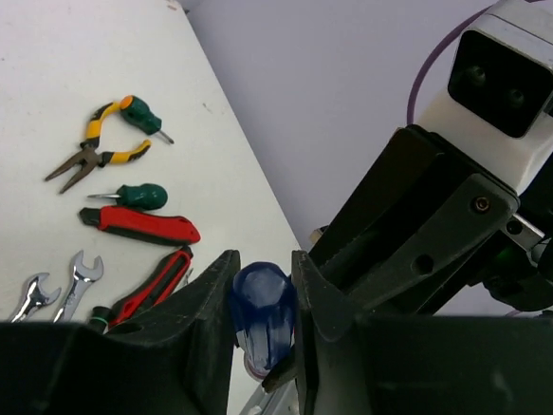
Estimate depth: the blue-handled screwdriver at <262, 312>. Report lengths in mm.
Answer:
Around 118 millimetres.
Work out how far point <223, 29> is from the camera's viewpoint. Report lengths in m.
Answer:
Around 0.835 metres.
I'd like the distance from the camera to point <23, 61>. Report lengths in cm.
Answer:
Around 40.4 centimetres.
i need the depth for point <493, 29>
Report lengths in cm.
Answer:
Around 13.6 centimetres.
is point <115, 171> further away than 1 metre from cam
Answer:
No.
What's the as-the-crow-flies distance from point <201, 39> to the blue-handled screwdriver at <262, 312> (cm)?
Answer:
Around 86.6 centimetres.
